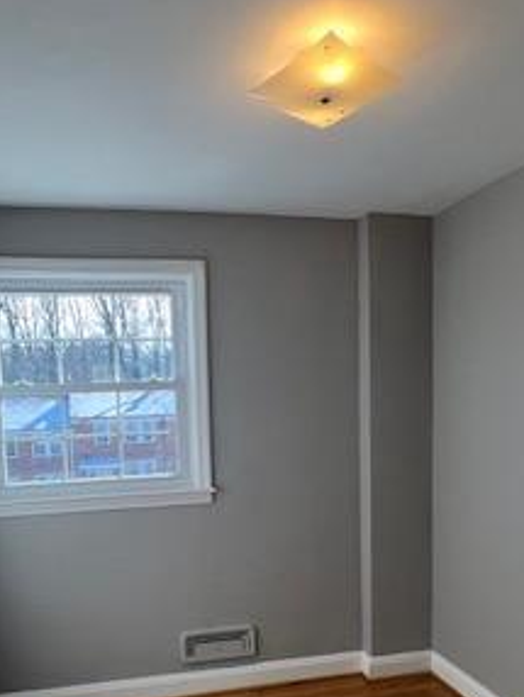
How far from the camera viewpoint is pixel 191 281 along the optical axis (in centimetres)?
303

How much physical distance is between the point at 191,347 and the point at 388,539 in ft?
4.48

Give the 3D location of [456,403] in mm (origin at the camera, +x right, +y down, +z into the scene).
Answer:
(912, 292, 3029)

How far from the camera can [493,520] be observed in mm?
2728

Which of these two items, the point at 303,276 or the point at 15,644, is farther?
the point at 303,276

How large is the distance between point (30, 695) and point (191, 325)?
6.19ft

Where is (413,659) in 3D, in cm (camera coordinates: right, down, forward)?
(78, 162, 306)

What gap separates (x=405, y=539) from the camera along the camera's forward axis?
3104mm

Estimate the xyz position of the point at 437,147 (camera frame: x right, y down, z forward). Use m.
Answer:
(0.62, -0.68, 2.46)

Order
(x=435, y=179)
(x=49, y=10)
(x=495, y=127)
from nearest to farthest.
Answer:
(x=49, y=10), (x=495, y=127), (x=435, y=179)

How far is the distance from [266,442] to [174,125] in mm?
1520

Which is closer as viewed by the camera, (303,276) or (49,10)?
(49,10)

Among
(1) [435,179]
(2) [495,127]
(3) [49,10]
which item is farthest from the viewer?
(1) [435,179]

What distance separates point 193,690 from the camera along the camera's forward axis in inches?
111

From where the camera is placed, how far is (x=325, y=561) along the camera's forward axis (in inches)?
122

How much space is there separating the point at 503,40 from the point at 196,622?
253 cm

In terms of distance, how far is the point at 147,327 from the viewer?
304 cm

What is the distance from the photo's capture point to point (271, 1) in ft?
5.07

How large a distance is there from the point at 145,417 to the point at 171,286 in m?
0.64

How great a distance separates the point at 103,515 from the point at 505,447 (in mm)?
1812

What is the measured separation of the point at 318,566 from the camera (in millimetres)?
3082

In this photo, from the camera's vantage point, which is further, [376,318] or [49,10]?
[376,318]

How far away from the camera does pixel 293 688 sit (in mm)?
2902
